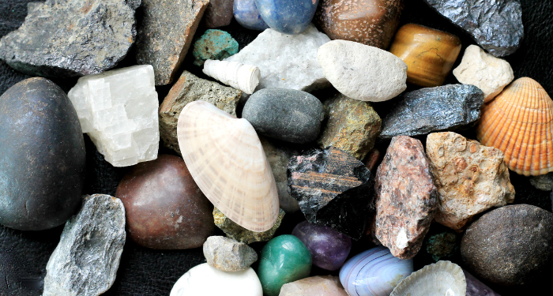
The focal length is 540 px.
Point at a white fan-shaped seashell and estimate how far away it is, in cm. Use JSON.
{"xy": [229, 164], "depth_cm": 17.2}
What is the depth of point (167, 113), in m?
0.18
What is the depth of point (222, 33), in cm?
18.8
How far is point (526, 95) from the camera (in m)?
0.18
